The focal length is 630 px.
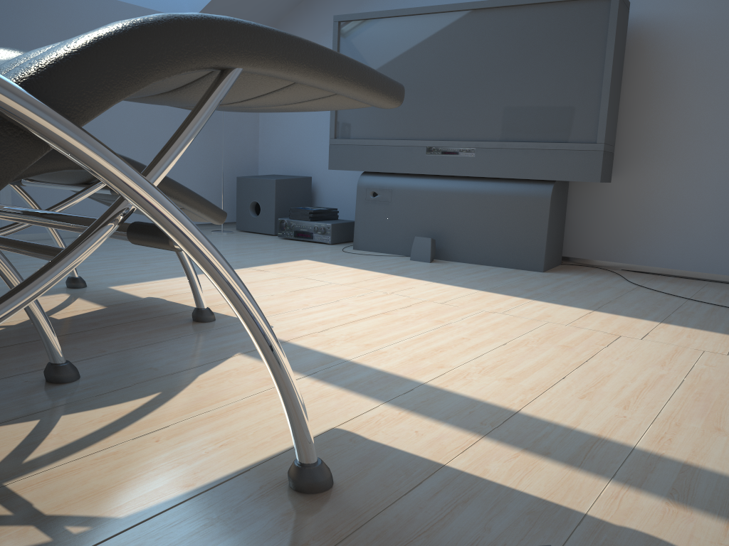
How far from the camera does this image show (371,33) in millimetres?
3826

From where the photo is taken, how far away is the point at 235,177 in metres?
5.03

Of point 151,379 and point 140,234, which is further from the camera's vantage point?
point 151,379

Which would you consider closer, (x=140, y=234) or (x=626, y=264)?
(x=140, y=234)

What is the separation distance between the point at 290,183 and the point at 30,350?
3.09m

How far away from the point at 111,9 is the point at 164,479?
3802mm

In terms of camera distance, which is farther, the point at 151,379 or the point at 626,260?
the point at 626,260

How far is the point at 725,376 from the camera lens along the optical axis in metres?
1.72

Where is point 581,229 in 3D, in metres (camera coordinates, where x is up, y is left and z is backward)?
(0.25, -1.28, -3.73)

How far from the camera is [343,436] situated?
4.03ft

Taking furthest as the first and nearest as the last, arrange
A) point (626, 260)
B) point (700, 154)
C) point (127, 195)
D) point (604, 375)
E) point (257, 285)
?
point (626, 260), point (700, 154), point (257, 285), point (604, 375), point (127, 195)

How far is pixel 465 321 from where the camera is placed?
2.22 metres

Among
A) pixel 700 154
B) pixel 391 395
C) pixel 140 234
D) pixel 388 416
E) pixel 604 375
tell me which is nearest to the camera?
pixel 140 234

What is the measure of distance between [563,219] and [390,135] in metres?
1.14

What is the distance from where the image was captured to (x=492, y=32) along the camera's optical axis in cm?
345

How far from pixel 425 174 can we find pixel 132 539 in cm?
316

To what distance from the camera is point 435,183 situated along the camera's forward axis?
12.2 feet

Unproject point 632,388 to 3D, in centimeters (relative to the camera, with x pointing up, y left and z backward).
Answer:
(-29, -67, -159)

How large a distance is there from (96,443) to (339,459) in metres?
0.45

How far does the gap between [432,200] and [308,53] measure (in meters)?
2.79

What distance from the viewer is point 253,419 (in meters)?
1.29

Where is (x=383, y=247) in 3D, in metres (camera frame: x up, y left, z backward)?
(0.16, -0.12, -3.90)

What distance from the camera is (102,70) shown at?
682mm
